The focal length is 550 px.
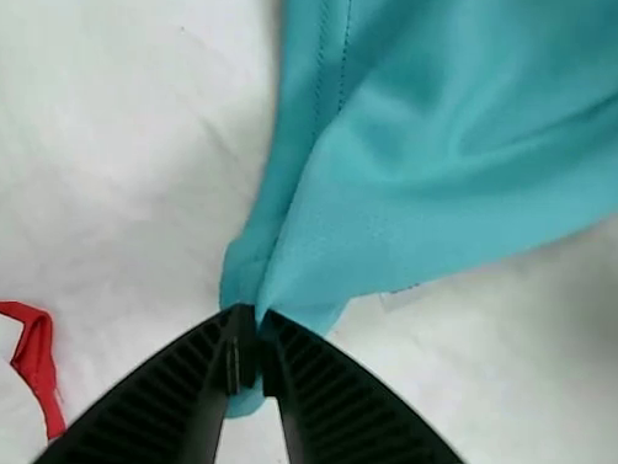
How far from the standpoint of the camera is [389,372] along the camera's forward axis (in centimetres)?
19.4

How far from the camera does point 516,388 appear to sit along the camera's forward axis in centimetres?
19.1

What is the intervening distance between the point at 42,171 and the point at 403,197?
12.3 centimetres

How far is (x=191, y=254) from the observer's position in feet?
0.63

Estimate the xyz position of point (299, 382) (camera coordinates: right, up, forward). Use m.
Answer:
(-0.002, -0.029, 0.107)

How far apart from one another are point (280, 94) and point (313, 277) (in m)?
0.06

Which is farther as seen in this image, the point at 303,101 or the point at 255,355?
the point at 303,101

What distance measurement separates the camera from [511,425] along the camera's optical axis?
0.19 meters

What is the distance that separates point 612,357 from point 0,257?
0.21 meters

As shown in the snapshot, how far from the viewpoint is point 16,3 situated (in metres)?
0.18

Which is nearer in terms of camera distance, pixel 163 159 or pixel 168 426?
pixel 168 426

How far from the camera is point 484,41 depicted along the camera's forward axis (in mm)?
162

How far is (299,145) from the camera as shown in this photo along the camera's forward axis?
17.6cm

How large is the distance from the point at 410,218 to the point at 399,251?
10mm

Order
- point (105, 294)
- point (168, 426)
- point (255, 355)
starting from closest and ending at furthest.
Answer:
1. point (168, 426)
2. point (255, 355)
3. point (105, 294)

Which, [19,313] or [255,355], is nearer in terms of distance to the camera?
[255,355]

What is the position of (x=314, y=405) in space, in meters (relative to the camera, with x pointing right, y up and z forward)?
(0.001, -0.031, 0.100)

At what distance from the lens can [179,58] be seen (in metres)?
0.18

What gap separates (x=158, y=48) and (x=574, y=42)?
0.410 feet

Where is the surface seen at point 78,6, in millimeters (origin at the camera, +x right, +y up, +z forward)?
(-75, 73, 178)

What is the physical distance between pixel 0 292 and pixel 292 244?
11.6 cm

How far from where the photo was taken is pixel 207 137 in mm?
183

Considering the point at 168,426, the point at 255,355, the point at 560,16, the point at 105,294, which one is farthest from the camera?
the point at 105,294
